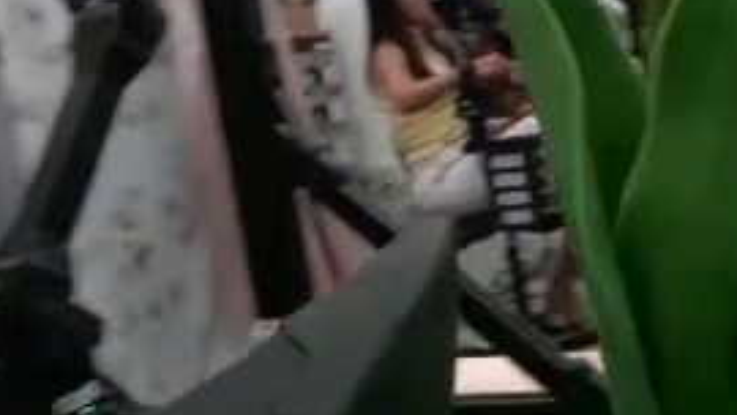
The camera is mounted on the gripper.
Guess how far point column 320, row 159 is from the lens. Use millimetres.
597
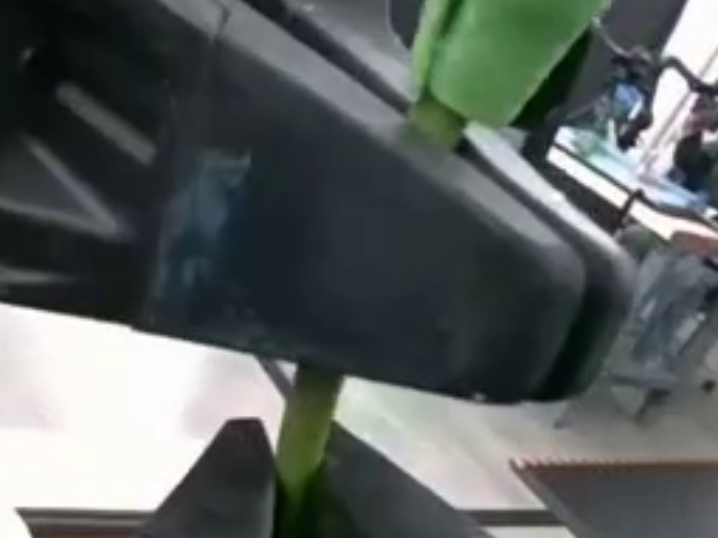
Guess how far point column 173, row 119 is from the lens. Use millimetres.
94
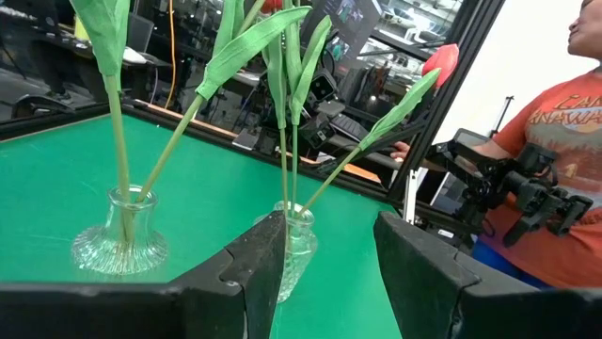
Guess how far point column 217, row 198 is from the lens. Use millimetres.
507
